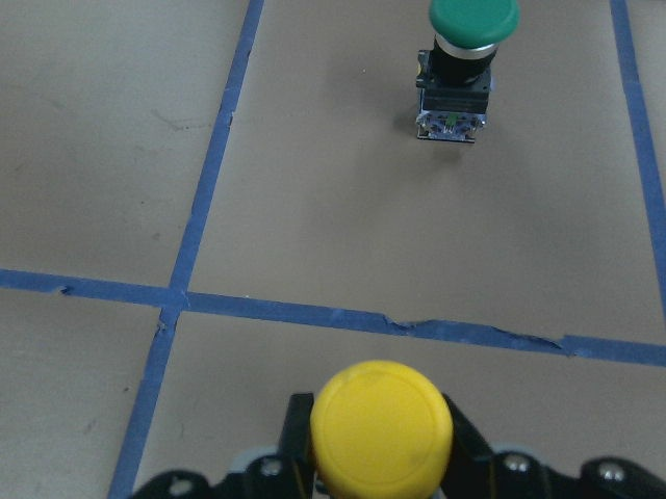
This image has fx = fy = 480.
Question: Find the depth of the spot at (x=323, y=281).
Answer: The spot at (x=323, y=281) sits about 24.1 centimetres away.

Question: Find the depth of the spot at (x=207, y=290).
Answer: The spot at (x=207, y=290) sits about 24.2 centimetres away.

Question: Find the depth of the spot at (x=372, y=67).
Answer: The spot at (x=372, y=67) sits about 29.7 centimetres away.

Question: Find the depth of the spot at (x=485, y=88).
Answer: The spot at (x=485, y=88) sits about 23.6 centimetres away.

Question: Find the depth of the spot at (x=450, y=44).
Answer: The spot at (x=450, y=44) sits about 21.3 centimetres away.

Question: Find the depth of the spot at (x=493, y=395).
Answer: The spot at (x=493, y=395) sits about 21.4 centimetres away.

